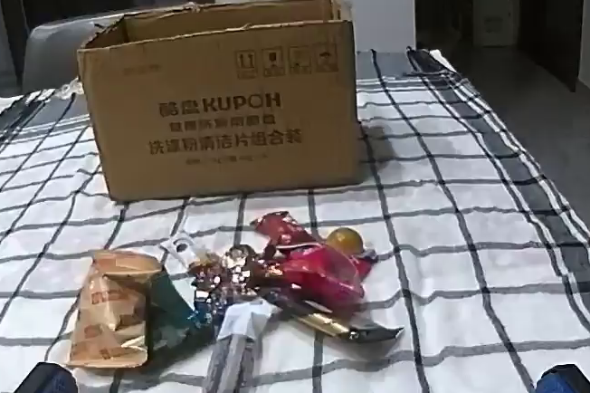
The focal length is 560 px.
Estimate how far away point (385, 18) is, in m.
1.588
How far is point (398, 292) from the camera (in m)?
0.362
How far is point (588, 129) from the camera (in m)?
2.299
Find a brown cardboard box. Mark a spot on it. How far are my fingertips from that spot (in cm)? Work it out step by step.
Where the fingertips would meet: at (311, 355), depth ≈ 12.9 cm
Brown cardboard box: at (209, 99), depth ≈ 44.9 cm
Forward = object depth - fingertip depth = 44.9 - 12.9 = 32.0 cm
Right of the fingertips ≈ -8.1 cm
Down from the fingertips ≈ -12.1 cm
Distance = √(forward² + right² + down²) = √(32.0² + (-8.1)² + (-12.1)²) = 35.2 cm
